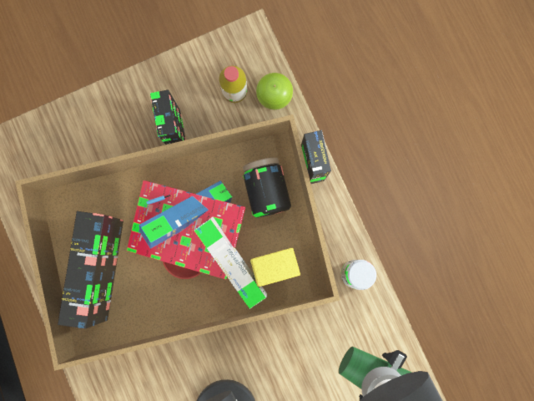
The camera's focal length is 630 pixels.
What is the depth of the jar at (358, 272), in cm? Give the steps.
Real span ≈ 6.0 cm
Edges: (358, 260), (358, 289)
Span in pixels = 289 - 260 = 29 px
Depth = focal length * real span / span in pixels = 630 * 6.0 / 29 = 130.3 cm
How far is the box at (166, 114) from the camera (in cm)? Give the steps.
Real span ≈ 11.1 cm
Edges: (162, 90), (172, 142)
Span in pixels = sqrt((172 - 162)^2 + (142 - 90)^2) = 53 px
Depth = focal length * real span / span in pixels = 630 * 11.1 / 53 = 131.9 cm
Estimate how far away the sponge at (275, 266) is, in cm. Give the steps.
Real span ≈ 9.1 cm
Edges: (254, 273), (296, 261)
Span in pixels = sqrt((296 - 254)^2 + (273 - 261)^2) = 44 px
Depth = focal length * real span / span in pixels = 630 * 9.1 / 44 = 130.3 cm
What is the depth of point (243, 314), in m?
1.404
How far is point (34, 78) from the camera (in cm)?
236.4
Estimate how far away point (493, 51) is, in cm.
237.1
